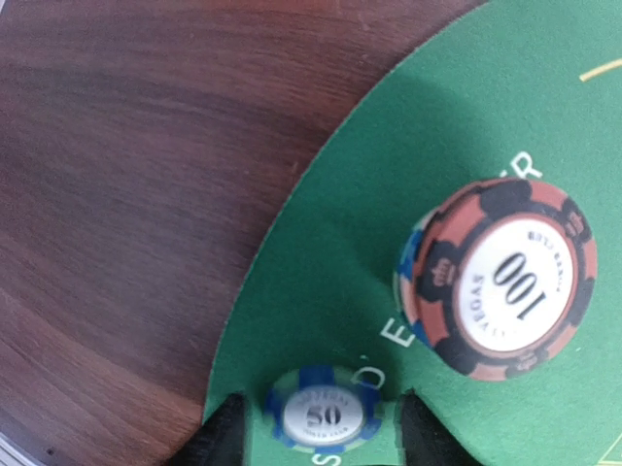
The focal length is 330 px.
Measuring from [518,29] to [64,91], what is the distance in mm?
154

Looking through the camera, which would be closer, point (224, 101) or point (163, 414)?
point (224, 101)

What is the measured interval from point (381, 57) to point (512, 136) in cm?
4.5

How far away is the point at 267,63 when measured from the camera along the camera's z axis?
82mm

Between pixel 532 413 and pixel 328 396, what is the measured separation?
0.086m

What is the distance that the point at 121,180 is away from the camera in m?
0.089

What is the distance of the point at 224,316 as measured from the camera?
9.6cm

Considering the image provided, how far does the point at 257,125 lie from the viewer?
85 millimetres

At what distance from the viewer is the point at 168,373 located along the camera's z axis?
102 millimetres

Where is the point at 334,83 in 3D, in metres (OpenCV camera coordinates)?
(0.004, -0.044, 0.083)

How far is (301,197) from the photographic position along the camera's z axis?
0.087m

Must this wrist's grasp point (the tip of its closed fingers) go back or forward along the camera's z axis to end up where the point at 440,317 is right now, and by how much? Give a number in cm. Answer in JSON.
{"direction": "back", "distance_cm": 4.0}

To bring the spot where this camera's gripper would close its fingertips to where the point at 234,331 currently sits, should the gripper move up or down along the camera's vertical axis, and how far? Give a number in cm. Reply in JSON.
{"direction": "up", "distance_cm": 2.5}

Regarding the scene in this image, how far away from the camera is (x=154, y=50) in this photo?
0.081 m

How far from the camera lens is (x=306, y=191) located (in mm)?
87

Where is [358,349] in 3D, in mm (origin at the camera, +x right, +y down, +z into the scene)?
(11, 33, 95)

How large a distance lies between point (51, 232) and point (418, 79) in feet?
0.440

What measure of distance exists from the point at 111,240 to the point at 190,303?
1.36 inches

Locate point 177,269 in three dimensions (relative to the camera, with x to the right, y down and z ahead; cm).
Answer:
(-4.4, 0.8, 9.4)

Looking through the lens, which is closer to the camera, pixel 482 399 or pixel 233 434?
pixel 233 434

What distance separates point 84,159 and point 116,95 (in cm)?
2.4

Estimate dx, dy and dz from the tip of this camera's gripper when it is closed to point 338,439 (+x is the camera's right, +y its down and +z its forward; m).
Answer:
(0.005, 0.013, 0.002)

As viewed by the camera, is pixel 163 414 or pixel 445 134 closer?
pixel 445 134

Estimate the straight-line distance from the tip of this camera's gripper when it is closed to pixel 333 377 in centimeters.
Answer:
1.2

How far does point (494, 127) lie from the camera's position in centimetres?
8.2
